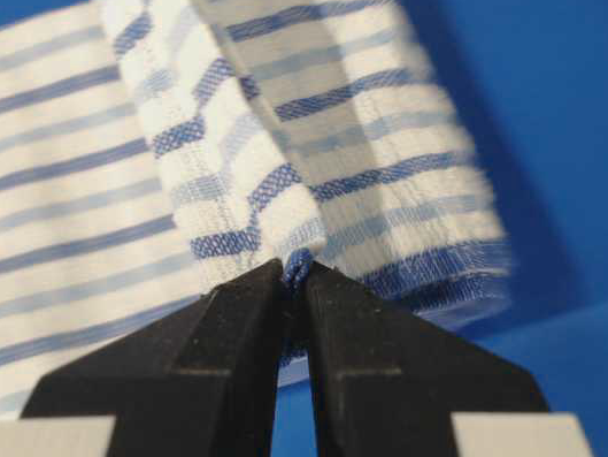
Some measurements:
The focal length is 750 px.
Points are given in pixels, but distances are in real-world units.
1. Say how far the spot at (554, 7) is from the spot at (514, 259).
As the crow flies, the spot at (554, 7) to the spot at (514, 259) is 8.6 cm.
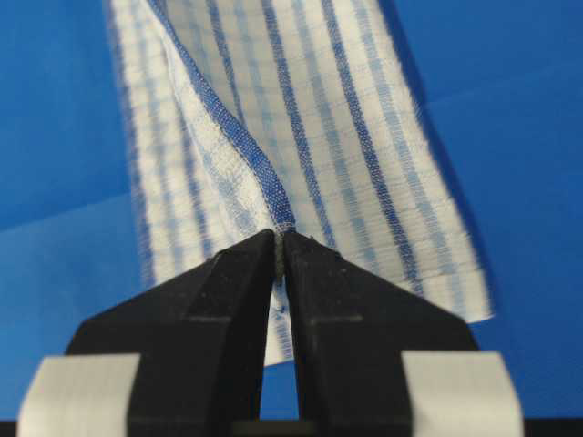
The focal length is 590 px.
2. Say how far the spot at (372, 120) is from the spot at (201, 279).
As the crow flies, the spot at (372, 120) to the spot at (201, 279) is 16.0 cm.
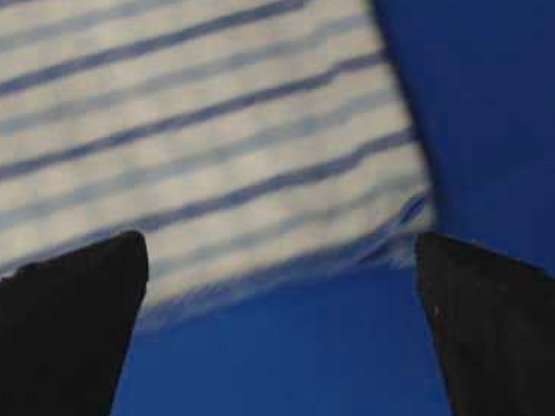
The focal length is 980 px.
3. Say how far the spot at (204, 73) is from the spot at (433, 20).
As the crow flies, the spot at (204, 73) to the spot at (433, 20) is 7.4 cm.
